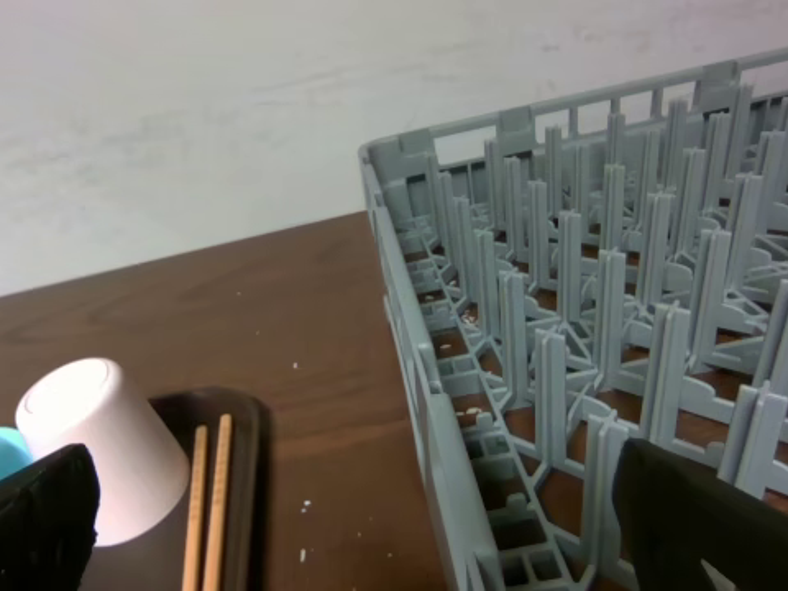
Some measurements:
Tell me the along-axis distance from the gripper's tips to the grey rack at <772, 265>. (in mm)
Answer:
252 millimeters ahead.
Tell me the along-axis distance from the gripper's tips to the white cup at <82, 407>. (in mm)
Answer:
146 millimeters ahead.
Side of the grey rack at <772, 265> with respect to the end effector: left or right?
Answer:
Right!
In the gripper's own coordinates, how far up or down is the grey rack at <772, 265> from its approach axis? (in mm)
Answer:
You'd move 56 millimeters down.
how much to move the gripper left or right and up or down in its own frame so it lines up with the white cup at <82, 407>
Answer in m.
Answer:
It's 0.132 meters left and 0.092 meters down.
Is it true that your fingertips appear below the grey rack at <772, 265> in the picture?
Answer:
Yes.
